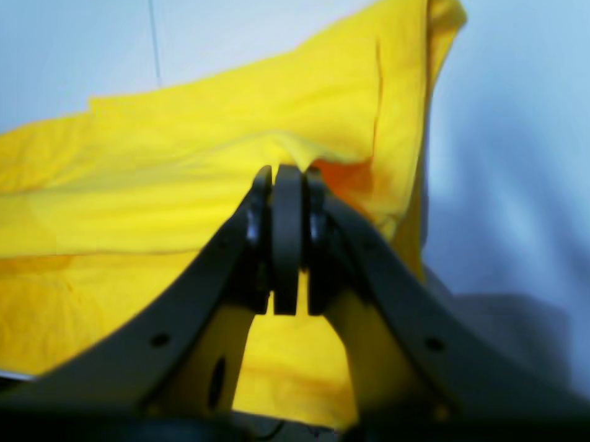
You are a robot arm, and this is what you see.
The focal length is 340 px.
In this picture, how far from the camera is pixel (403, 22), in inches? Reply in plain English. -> Along the camera's viewing axis, pixel (403, 22) is 7.2 in out.
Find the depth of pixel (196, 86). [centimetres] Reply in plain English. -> The camera sees pixel (196, 86) at a depth of 22.2 cm.
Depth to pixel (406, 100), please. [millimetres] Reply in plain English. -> Pixel (406, 100) appears at a camera distance of 179 mm.
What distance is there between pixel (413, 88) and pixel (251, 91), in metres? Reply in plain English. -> The vector from pixel (413, 88) to pixel (251, 91) has a length of 0.095 m.
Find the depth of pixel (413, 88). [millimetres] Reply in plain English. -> The estimated depth of pixel (413, 88) from the camera is 179 mm.
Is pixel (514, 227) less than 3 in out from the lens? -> nope
